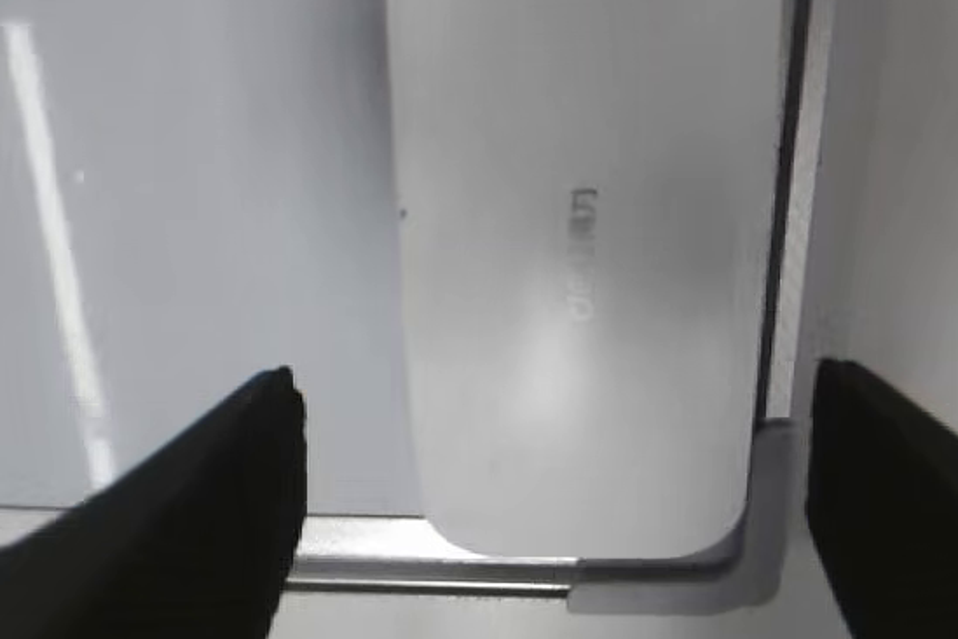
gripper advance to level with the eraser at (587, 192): 0.040 metres
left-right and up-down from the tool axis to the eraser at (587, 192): Right: 0.007 metres and up: 0.020 metres
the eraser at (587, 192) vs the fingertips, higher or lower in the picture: Higher
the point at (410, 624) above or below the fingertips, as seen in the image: Below
